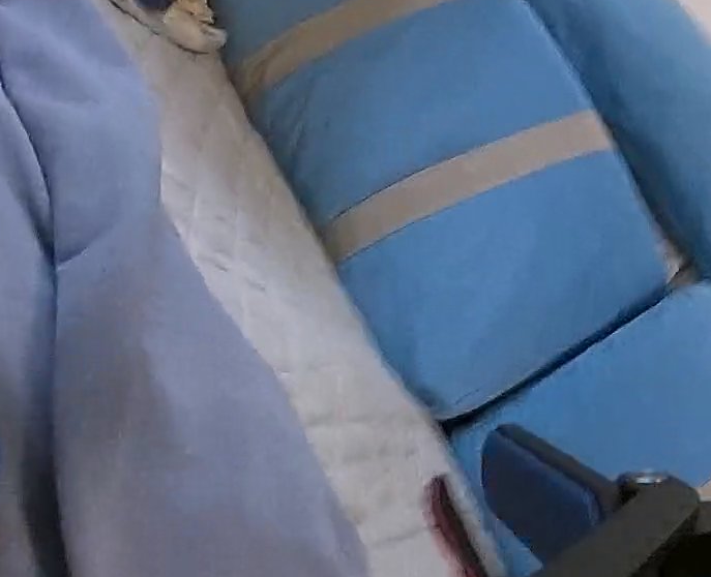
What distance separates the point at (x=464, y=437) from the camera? 0.694 m
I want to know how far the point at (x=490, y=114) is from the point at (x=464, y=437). 0.318 m
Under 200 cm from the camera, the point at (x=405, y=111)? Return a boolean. true
